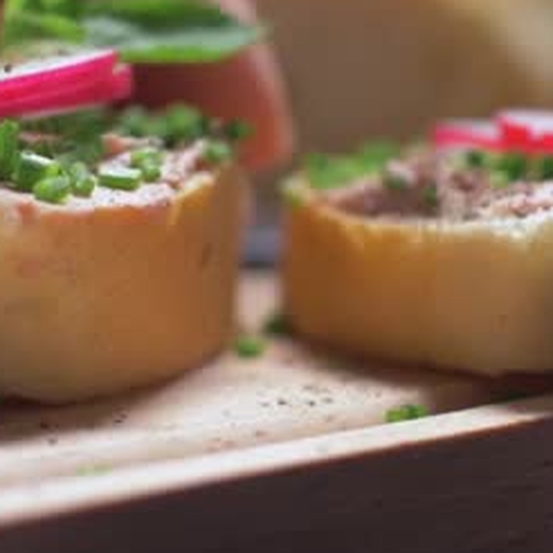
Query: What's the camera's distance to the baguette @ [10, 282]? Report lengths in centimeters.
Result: 30.0 cm
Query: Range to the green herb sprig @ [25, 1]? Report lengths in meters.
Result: 0.335 m
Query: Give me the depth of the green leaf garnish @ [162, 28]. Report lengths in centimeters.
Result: 33.7 cm
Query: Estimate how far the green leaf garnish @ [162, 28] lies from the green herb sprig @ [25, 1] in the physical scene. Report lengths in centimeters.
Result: 1.8 cm
